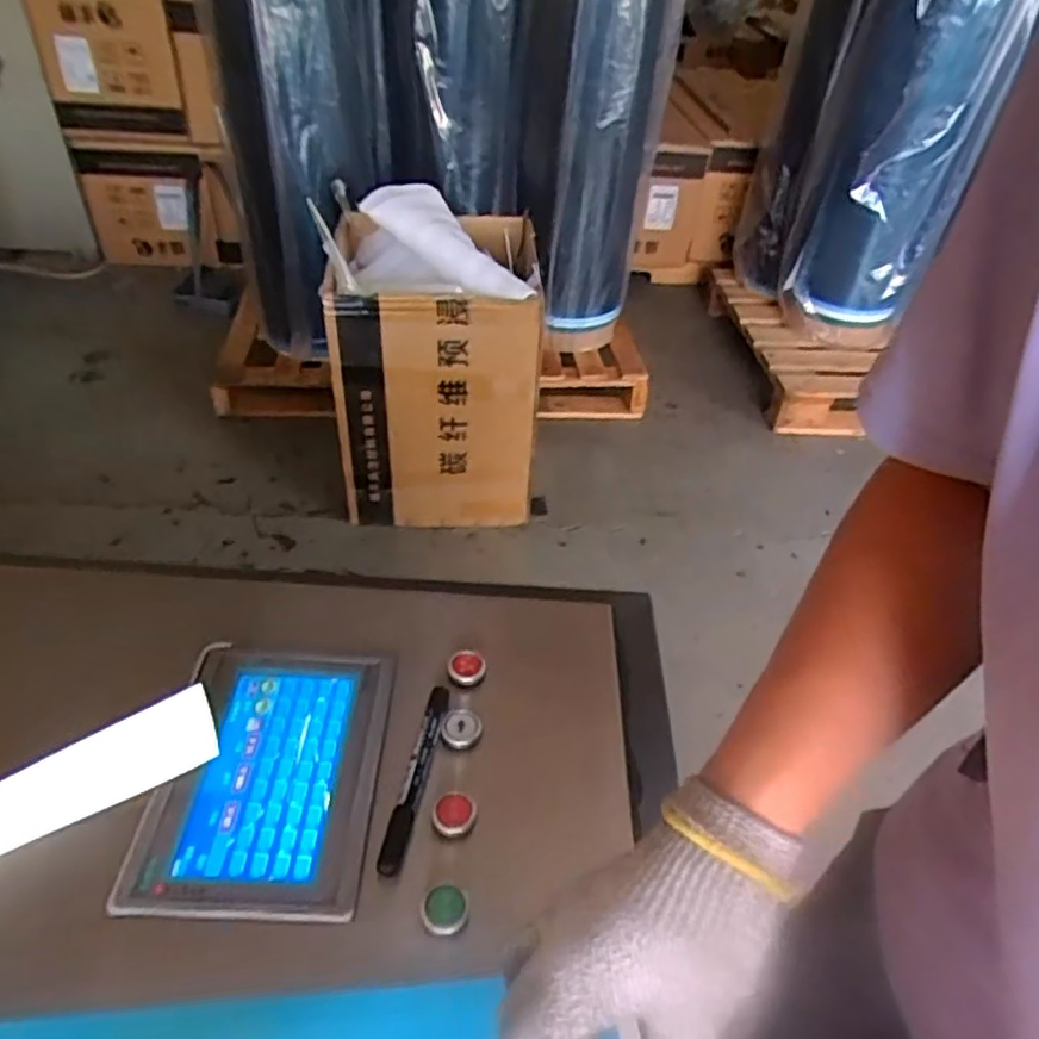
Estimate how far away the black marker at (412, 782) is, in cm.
52.3
